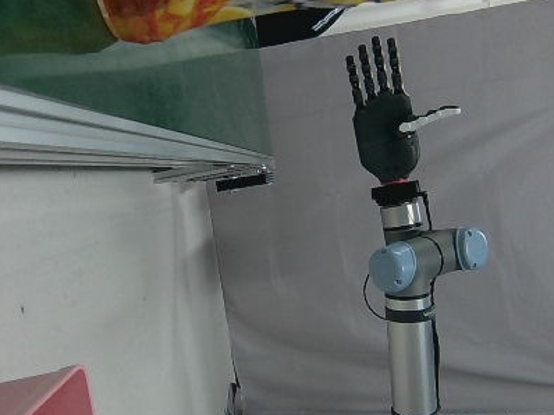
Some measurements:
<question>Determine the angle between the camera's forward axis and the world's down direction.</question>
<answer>85 deg</answer>
